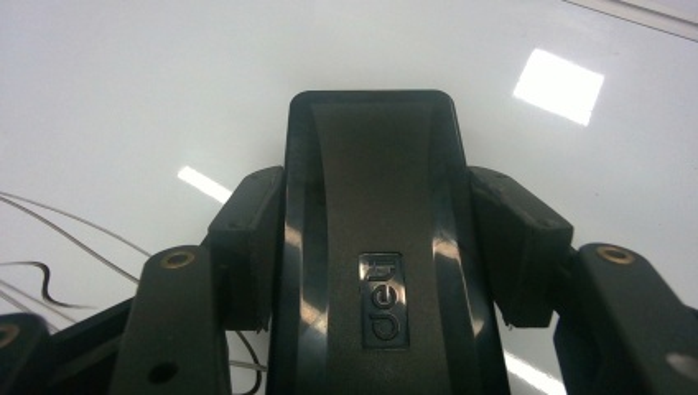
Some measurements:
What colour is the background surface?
Glossy white

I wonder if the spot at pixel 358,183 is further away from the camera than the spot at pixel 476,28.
No

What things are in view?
A black block marked "deli" held between two dark gripper fingers, with some thin wires on a shiny white surface.

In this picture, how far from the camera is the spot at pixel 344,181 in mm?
Depth: 89 millimetres.

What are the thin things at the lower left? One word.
Wires

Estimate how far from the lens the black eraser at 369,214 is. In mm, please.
Maybe 84 millimetres.

